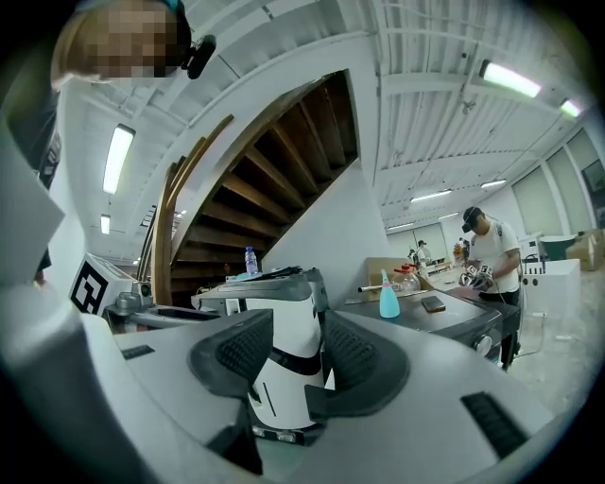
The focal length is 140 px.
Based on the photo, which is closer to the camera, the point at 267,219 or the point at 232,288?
the point at 232,288

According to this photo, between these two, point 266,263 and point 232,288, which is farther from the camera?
point 266,263

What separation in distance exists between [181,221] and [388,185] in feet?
12.379

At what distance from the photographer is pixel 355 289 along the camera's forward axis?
5.590 feet

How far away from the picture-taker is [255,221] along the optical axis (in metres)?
1.636

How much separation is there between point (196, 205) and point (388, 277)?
1994mm

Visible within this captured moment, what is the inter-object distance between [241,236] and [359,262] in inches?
60.00

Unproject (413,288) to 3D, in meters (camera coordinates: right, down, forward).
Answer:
(0.855, 0.380, 0.907)

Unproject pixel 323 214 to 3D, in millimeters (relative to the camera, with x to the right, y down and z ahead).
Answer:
(294, -354, 1946)

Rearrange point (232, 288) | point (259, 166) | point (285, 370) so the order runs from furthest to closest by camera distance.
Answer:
point (259, 166) > point (232, 288) > point (285, 370)

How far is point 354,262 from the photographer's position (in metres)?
1.768

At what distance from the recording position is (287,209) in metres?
1.949

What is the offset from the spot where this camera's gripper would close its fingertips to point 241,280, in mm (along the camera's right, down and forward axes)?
(-372, 200, 722)

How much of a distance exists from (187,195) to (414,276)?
2704 mm

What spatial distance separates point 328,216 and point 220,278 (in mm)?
1684

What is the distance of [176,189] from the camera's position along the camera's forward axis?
102.4 cm

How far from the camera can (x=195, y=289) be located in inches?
57.94

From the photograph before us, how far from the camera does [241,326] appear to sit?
6.5 cm

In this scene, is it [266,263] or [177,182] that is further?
[266,263]

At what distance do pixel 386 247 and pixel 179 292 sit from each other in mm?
2686

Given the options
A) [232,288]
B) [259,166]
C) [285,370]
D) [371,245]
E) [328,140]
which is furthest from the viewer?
[371,245]

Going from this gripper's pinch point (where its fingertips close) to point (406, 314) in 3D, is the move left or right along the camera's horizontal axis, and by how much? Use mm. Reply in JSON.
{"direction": "right", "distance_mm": 441}

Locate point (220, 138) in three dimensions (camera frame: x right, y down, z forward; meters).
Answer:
(-0.752, -0.930, 1.044)

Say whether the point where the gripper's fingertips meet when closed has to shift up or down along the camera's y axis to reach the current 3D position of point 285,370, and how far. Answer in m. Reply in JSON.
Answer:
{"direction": "down", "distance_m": 0.530}

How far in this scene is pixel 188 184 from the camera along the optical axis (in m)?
1.467

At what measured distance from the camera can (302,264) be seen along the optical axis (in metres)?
1.930

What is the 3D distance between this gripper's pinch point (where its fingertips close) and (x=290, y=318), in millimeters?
580
